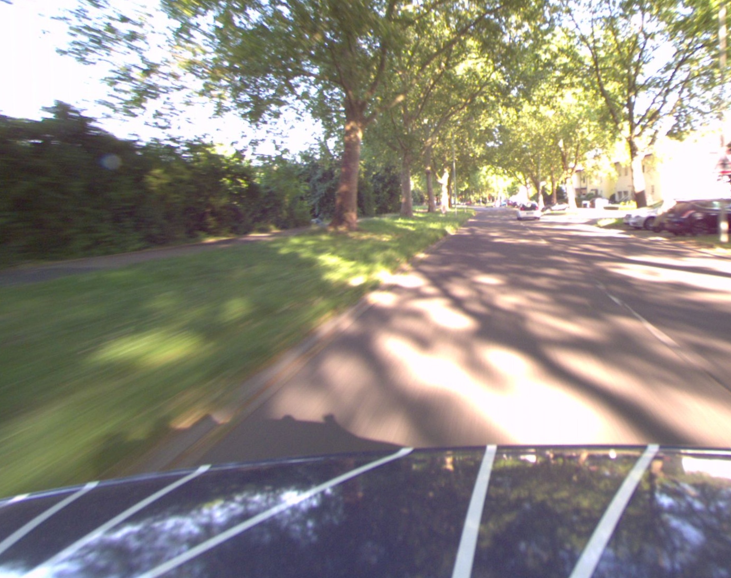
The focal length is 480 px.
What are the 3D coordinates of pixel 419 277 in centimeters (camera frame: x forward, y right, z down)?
(1049, 124, -23)

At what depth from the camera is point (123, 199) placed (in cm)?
1725

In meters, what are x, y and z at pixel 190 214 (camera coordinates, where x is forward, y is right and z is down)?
(24.87, -7.66, -3.65)

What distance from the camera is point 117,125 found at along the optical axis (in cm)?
1737

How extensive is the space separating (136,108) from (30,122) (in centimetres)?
606

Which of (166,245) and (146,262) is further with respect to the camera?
(166,245)

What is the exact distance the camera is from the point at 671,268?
9.39 metres

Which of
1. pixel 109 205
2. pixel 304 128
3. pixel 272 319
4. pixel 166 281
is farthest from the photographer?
pixel 304 128

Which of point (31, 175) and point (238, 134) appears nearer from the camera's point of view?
point (31, 175)

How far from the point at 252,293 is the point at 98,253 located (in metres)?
9.17

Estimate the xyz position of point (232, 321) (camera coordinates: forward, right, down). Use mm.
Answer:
(6967, -1557, 362)

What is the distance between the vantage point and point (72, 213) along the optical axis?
15.8 metres

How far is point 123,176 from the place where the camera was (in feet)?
57.5

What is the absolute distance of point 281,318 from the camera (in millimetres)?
7182

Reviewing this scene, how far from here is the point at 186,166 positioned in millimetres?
21428

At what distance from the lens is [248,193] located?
24974mm

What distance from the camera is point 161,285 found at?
989 cm

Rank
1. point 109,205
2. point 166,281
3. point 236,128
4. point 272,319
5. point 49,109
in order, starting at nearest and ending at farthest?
1. point 272,319
2. point 166,281
3. point 49,109
4. point 109,205
5. point 236,128

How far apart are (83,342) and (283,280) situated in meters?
4.10

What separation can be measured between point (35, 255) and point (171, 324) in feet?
36.0

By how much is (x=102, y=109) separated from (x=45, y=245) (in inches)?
186

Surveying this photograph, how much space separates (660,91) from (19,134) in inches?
1073
